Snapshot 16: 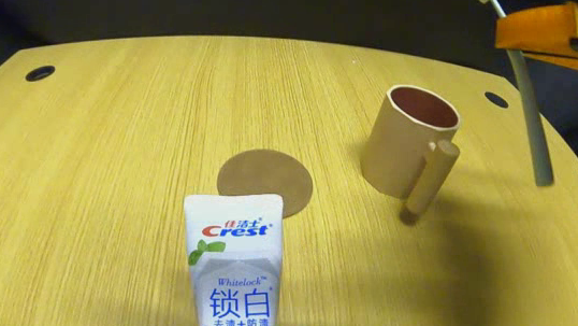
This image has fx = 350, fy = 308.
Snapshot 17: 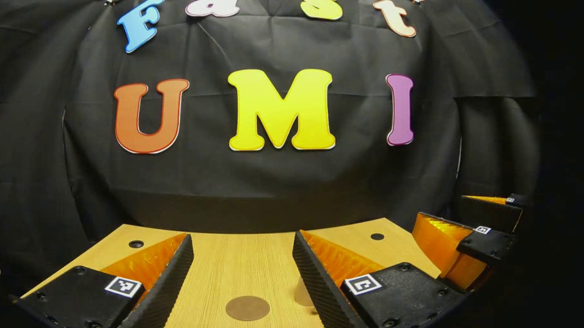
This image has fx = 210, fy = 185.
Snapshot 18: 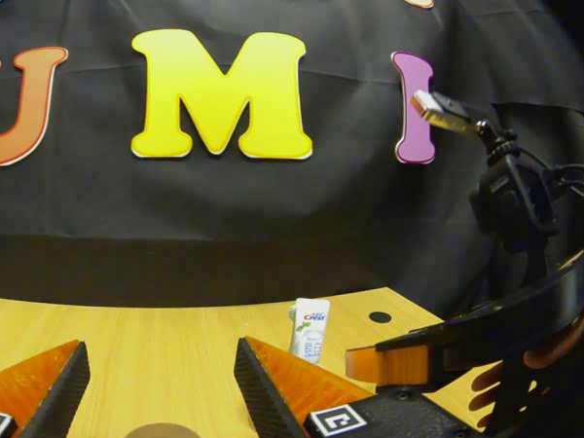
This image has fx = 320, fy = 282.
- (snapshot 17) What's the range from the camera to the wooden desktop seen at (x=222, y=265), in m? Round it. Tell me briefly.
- Somewhere near 0.44 meters.
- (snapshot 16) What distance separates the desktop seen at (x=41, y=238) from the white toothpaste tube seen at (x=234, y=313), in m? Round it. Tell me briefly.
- Straight line: 0.21 meters.
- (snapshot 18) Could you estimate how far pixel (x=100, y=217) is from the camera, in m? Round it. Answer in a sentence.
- The depth is 0.47 meters.
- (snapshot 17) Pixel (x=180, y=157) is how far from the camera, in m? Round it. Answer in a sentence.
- It's roughly 0.58 meters from the lens.
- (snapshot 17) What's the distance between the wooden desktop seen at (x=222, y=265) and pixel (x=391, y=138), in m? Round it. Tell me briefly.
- ~0.74 meters
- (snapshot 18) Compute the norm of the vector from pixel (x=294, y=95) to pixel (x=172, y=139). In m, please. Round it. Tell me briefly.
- roughly 0.27 meters
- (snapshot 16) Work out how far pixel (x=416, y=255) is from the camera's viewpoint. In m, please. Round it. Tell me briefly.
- 0.27 meters or so.
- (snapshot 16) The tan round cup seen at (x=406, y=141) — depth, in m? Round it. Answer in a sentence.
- The camera is 0.28 meters from the tan round cup seen at (x=406, y=141).
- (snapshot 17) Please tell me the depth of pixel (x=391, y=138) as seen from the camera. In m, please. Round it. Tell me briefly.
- 0.72 meters from the camera.
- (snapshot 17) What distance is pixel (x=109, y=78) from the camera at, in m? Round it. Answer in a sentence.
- I'd say 0.48 meters.
